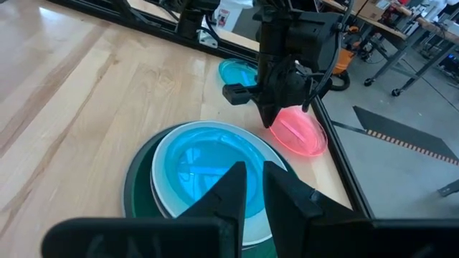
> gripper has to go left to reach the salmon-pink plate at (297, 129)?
nope
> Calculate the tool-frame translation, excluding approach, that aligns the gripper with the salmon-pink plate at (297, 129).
14.0 centimetres right; 12.7 centimetres down
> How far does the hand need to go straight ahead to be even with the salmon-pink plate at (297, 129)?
40.4 centimetres
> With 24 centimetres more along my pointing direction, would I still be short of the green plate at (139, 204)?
nope
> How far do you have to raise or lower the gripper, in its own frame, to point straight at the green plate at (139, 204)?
10.8 centimetres down
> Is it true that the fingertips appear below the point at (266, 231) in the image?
nope
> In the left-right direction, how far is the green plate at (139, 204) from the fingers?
11.1 centimetres left
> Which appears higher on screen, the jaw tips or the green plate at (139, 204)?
the jaw tips
